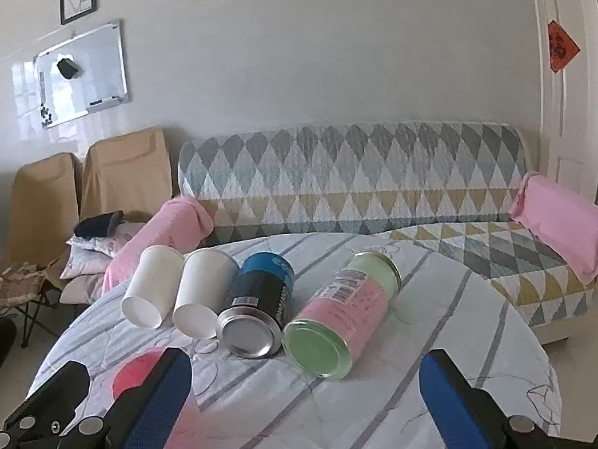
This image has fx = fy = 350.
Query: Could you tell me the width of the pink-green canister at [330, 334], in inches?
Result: approximately 2.4 inches
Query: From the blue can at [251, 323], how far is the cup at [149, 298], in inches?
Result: approximately 5.3 inches
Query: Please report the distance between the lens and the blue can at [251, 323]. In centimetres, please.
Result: approximately 30.7 centimetres
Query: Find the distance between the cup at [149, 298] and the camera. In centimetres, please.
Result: approximately 36.0 centimetres
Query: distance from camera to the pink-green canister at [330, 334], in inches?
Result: approximately 10.6 inches
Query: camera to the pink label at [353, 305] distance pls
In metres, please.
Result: approximately 0.292 metres
